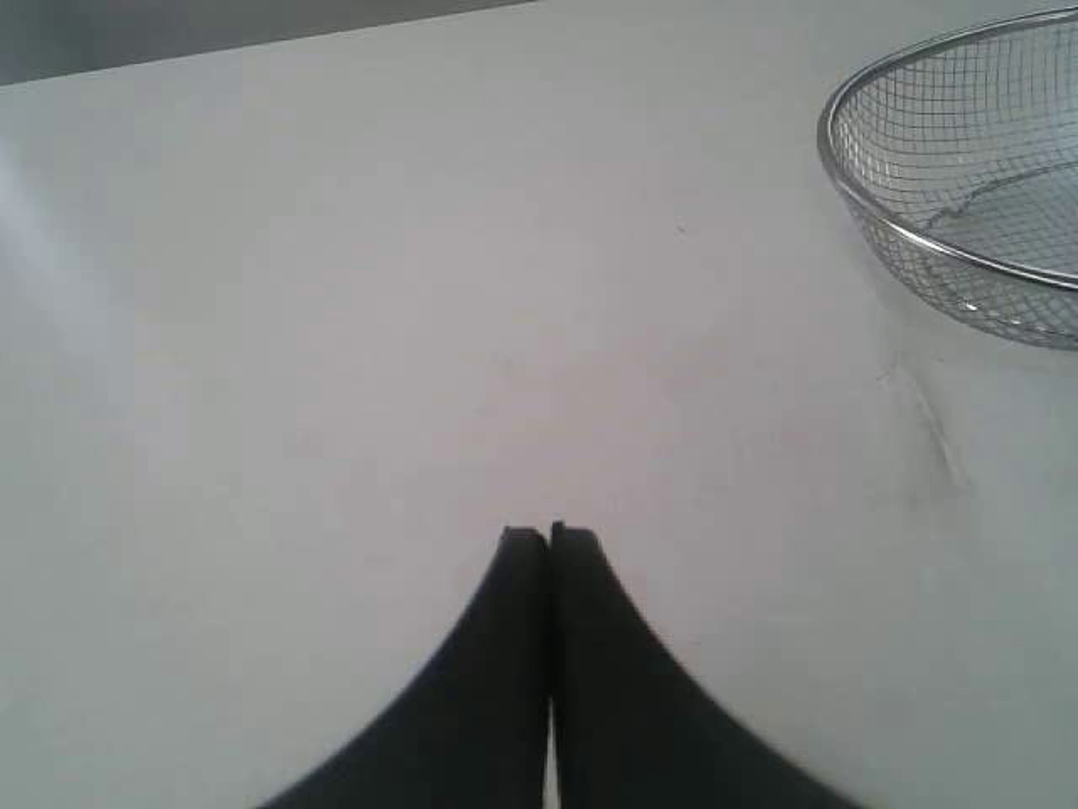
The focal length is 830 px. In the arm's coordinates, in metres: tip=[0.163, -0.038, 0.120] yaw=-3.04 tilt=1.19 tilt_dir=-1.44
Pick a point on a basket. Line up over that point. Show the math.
Basket: at (876, 211)
Going straight down, the gripper lands: below the picture
Gap right in the picture ≈ 0.117 m
Gap up in the picture ≈ 0.198 m
Picture right, in the arm's axes = (cos(yaw), sin(yaw)) = (cos(-3.04), sin(-3.04)) = (-0.995, -0.101)
Picture up, in the arm's axes = (-sin(yaw), cos(yaw)) = (0.101, -0.995)
Move = gap right · picture right + gap up · picture up = 0.117 · (-0.995, -0.101) + 0.198 · (0.101, -0.995) = (-0.096, -0.209) m
New position = tip + move = (0.163, -0.038) + (-0.096, -0.209) = (0.067, -0.247) m
Length of the move = √((-0.096)² + (-0.209)²) = 0.230 m
Lined up already (within 0.02 m)? 0.230 ≥ 0.02, so no
